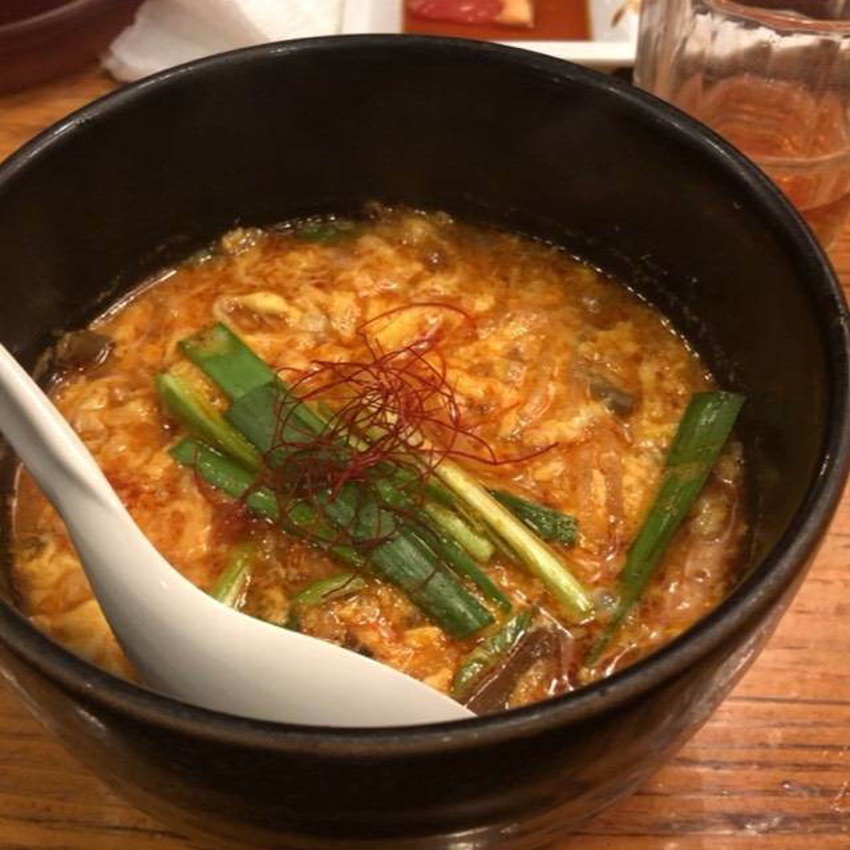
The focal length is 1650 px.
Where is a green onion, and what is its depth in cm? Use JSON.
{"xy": [672, 497], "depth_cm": 30.2}
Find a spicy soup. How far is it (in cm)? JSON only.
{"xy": [396, 452], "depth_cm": 30.7}
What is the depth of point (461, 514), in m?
0.30
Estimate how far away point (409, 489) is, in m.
0.30
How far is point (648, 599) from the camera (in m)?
0.29
